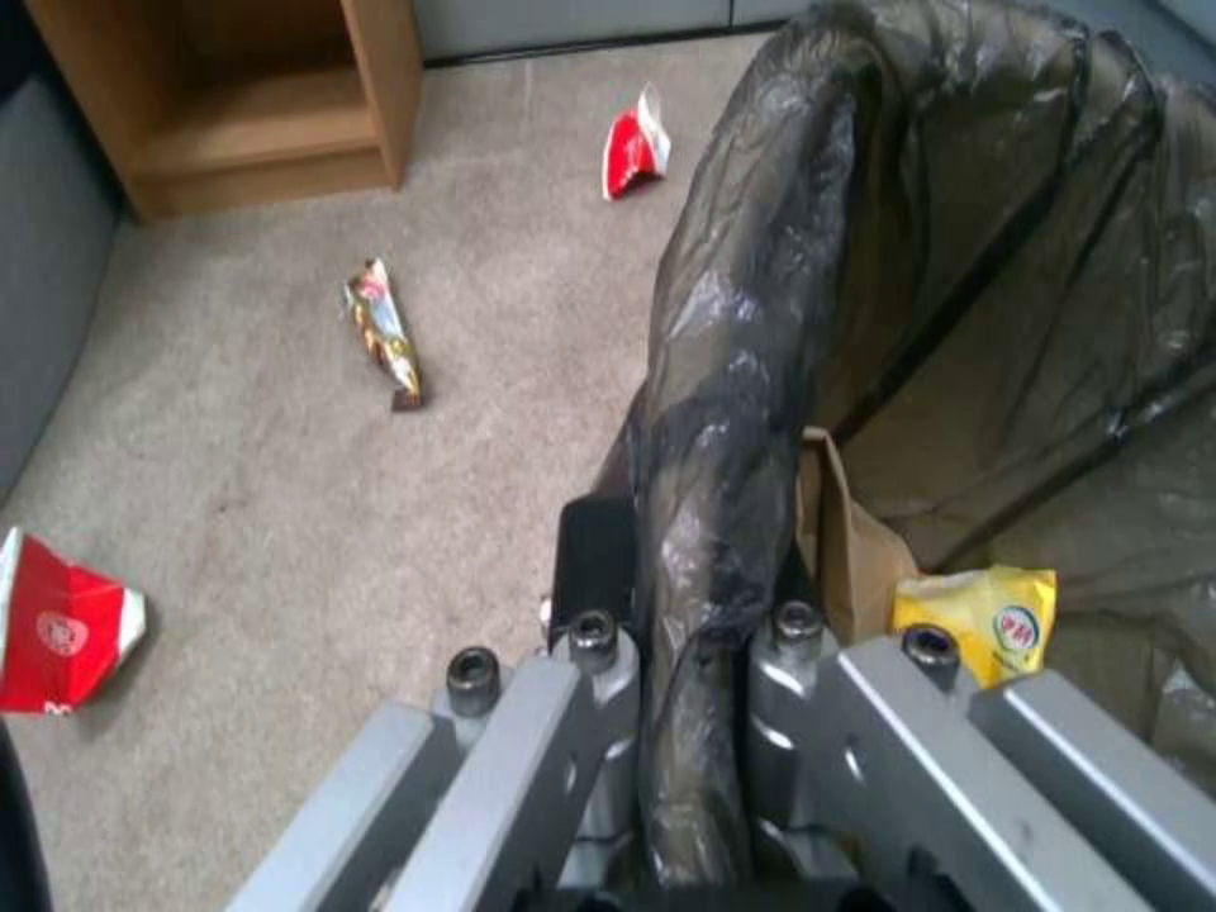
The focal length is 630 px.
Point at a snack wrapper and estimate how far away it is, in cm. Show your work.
Position in the image: (369, 305)
Edges: (359, 274), (407, 409)
Size in pixels = √((407 - 359)² + (409 - 274)²) = 143 px
True size ≈ 17.3 cm
Distance from the camera = focal length × true size / size in pixels = 630 × 17.3 / 143 = 76.2 cm
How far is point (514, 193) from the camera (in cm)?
91.7
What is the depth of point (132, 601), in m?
0.589
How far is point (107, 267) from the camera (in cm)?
86.7
